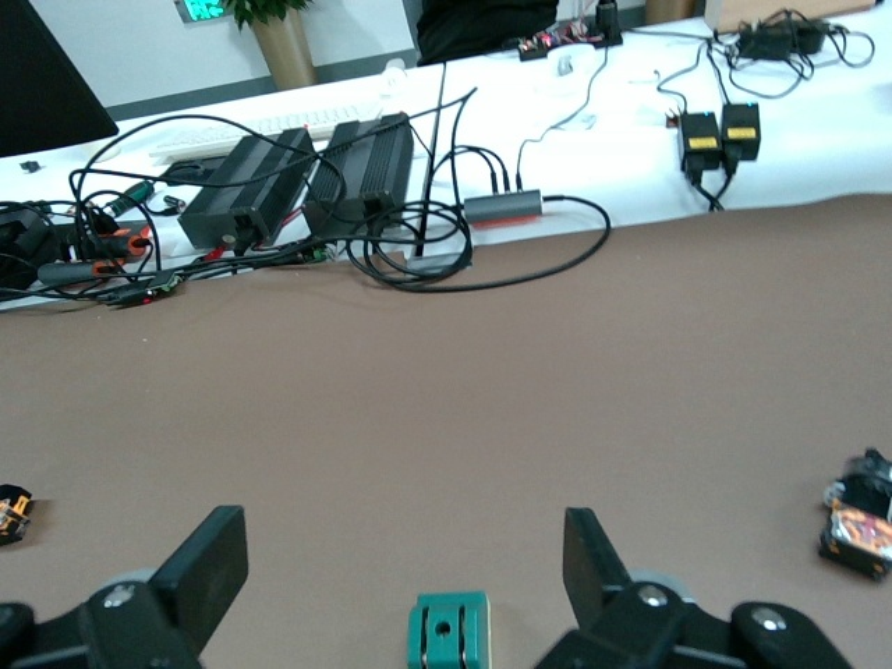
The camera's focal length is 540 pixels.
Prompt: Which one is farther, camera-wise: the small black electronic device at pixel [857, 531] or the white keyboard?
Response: the white keyboard

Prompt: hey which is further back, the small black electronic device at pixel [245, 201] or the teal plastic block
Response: the small black electronic device

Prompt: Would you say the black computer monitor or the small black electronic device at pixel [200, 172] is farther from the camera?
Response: the small black electronic device

